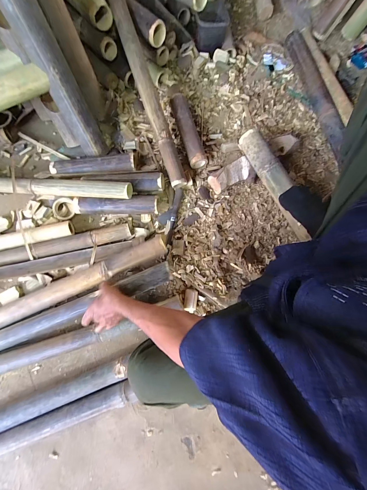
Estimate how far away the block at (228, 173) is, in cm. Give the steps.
Edges: (211, 188), (251, 165)
Physical size ≈ 15.5 cm
Apparent size = sqrt((251 - 211)^2 + (188 - 165)^2) = 46 px
Focal length ≈ 220 px
Depth = focal length * physical size / apparent size = 220 * 15.5 / 46 = 74.1 cm
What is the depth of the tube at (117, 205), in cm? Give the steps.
Edges: (77, 205), (157, 205)
Physical size ≈ 25.6 cm
Apparent size = 157 - 77 = 80 px
Depth = focal length * physical size / apparent size = 220 * 25.6 / 80 = 70.4 cm
